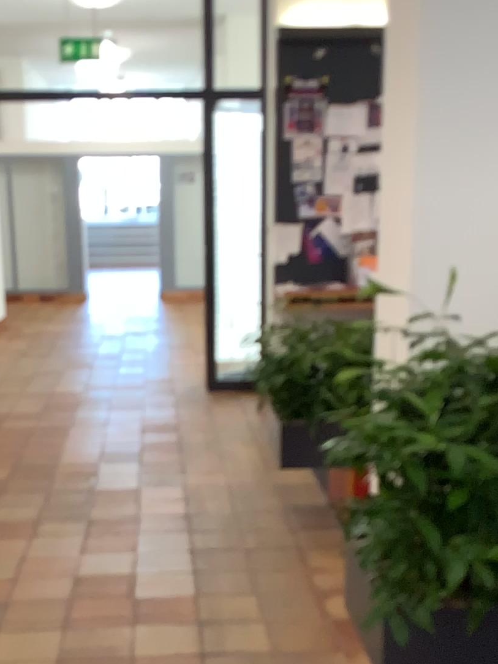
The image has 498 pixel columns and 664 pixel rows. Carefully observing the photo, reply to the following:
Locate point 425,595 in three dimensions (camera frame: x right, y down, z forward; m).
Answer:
(0.45, 0.67, 2.44)

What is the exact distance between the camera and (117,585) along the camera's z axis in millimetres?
3852

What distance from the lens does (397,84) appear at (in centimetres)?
332

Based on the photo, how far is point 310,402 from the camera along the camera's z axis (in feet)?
14.7

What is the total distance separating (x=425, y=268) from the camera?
11.0 feet

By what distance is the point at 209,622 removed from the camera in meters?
3.54

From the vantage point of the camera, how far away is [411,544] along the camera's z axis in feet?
8.23

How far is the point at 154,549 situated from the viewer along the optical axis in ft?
13.9

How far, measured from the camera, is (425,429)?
256 cm

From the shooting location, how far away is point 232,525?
4.49 m

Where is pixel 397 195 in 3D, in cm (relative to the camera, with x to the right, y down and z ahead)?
(51, -47, 335)
